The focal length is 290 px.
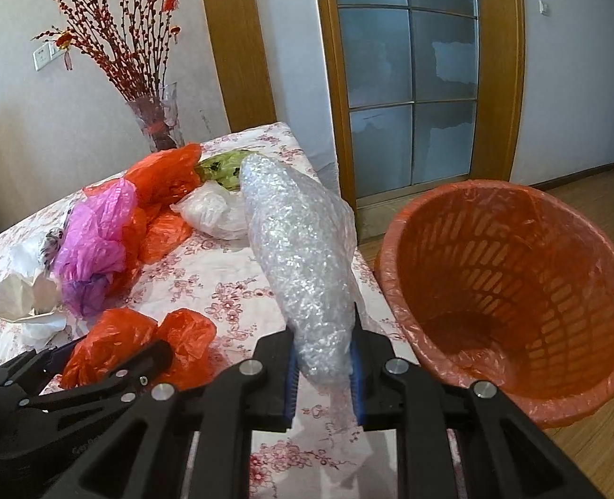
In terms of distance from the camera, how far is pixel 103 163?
859mm

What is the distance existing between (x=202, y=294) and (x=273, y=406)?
172 mm

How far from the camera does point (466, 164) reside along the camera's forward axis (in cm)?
159.4

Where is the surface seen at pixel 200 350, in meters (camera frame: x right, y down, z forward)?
(-0.059, 0.056, 0.146)

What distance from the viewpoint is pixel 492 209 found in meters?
0.307

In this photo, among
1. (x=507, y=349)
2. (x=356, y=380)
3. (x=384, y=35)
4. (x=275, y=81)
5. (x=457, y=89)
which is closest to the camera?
(x=356, y=380)

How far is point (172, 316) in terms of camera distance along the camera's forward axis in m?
0.158

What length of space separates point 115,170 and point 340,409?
3.689 feet

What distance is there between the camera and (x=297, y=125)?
3.171 ft

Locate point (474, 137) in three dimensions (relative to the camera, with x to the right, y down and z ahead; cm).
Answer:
(101.0, -68.3, 145.7)

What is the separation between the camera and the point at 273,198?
0.403 feet

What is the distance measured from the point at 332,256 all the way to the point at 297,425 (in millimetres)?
97

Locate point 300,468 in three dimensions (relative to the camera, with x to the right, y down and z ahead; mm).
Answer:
(-5, 112, 117)

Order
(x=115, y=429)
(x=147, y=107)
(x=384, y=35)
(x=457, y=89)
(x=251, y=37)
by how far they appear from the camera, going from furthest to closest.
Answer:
(x=457, y=89) → (x=384, y=35) → (x=251, y=37) → (x=147, y=107) → (x=115, y=429)

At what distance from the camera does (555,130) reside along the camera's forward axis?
1.197 metres

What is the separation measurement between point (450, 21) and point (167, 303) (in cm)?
167.1

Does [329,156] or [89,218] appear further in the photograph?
[329,156]

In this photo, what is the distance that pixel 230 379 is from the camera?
7.3cm

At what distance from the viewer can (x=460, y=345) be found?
0.405 meters

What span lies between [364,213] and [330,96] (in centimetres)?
76.4

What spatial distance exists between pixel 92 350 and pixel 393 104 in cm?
149.7

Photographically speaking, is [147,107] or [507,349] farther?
[147,107]

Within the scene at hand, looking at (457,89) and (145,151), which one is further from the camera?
(457,89)
